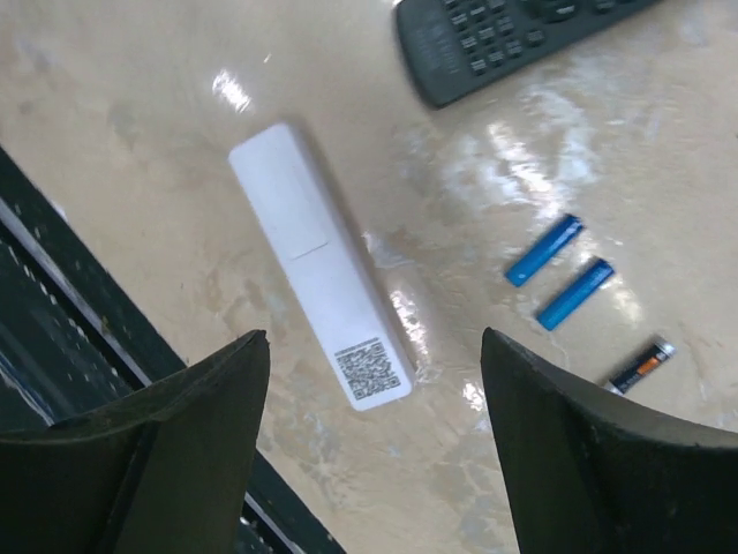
The side of the gripper that the black remote near (x=462, y=45) is on is the right.
The left-right offset of the white remote near (x=303, y=225) with respect to the end effector is 0.035 meters left.
To be level with the white remote near (x=303, y=225), the gripper must still advance 0.081 meters.
Only counting the approach direction, the black remote near (x=462, y=45) is forward of the fingertip plane by 0.115 meters.
